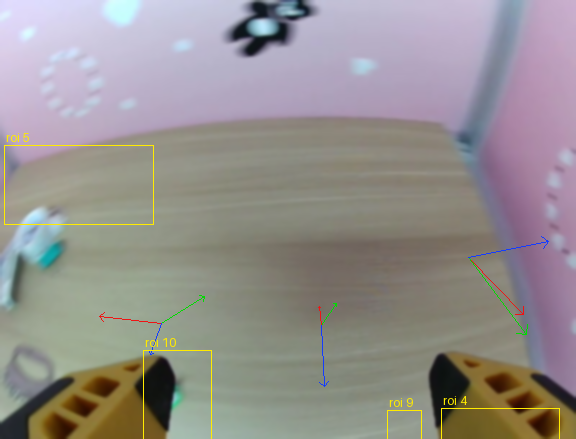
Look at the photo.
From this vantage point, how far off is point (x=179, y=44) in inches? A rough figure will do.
Depth: 16 in.

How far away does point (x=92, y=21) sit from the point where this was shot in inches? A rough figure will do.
Maybe 13 in.

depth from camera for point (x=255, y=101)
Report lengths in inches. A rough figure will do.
It's 20 in away.

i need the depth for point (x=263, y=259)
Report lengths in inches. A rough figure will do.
14 in, roughly.

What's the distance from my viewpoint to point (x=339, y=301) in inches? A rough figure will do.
The depth is 13 in.

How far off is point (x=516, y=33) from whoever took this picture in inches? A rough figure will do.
Around 12 in.

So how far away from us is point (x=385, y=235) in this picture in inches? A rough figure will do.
About 15 in from the camera.

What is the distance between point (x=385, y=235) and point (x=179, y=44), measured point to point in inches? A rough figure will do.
My estimate is 18 in.

